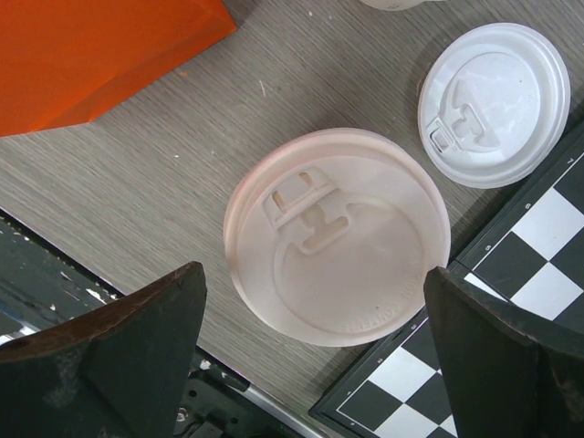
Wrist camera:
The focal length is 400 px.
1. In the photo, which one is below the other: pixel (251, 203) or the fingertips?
The fingertips.
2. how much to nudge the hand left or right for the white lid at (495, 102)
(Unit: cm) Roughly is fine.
11 centimeters right.
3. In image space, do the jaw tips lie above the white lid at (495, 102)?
No.
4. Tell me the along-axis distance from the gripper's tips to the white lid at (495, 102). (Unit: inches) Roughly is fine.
~5 inches.
